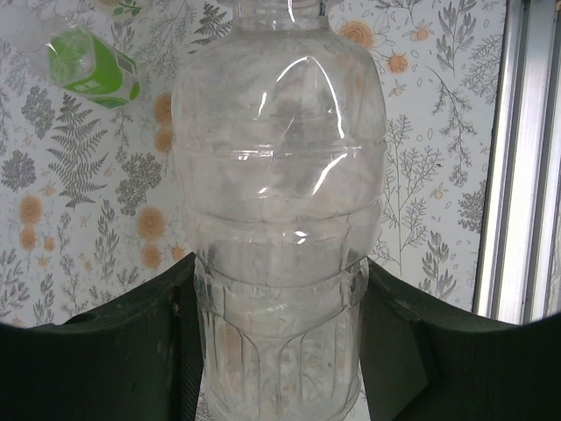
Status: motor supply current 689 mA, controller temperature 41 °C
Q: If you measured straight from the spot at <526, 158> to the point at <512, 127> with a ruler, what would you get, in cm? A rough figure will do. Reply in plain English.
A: Measured point to point, the spot at <526, 158> and the point at <512, 127> are 3 cm apart.
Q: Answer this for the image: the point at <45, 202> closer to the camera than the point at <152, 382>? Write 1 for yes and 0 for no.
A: 0
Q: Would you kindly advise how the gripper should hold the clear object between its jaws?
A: Gently, to avoid crushing it
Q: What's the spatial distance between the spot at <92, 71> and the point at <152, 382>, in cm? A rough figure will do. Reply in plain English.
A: A straight line from the spot at <92, 71> to the point at <152, 382> would be 36 cm long.
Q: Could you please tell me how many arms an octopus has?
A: An octopus has eight arms.
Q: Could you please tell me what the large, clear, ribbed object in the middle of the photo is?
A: A transparent plastic bottle
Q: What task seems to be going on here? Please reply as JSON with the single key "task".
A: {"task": "gripping a clear plastic bottle"}
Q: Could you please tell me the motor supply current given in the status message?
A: 689 mA
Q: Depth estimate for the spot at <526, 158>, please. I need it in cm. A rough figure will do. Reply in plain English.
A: From where the picture was taken, the spot at <526, 158> is about 34 cm away.
